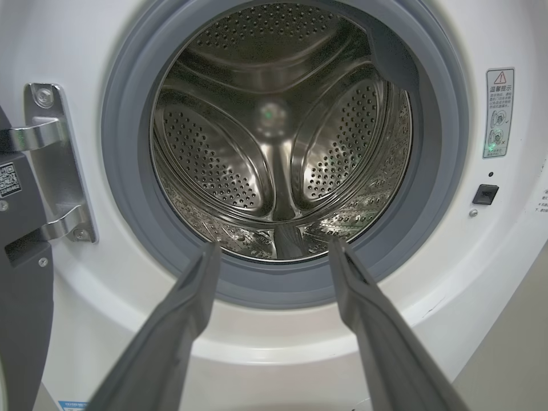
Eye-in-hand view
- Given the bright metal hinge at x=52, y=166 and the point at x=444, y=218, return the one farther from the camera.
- the point at x=444, y=218
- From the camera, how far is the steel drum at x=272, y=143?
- ~57.5 centimetres
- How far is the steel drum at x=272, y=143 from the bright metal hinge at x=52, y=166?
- ~40.1 centimetres
